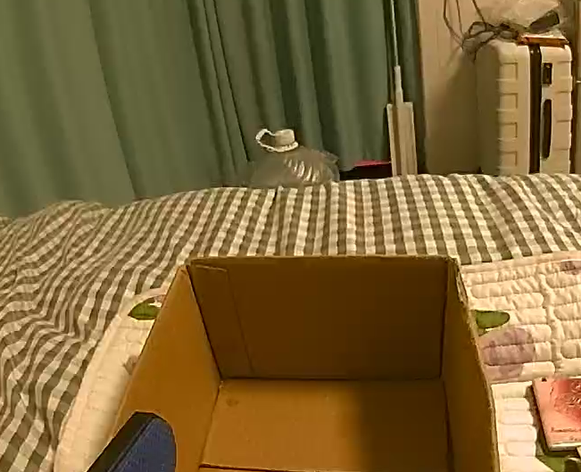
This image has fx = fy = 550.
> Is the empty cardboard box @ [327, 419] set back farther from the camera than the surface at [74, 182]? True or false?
False.
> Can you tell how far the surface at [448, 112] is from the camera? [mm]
2153 mm.
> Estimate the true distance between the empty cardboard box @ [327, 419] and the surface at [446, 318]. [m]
0.110 m.
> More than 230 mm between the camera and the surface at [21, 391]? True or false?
True.
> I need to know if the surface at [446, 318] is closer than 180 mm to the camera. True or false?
False.
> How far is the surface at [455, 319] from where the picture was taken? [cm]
31.9 cm.
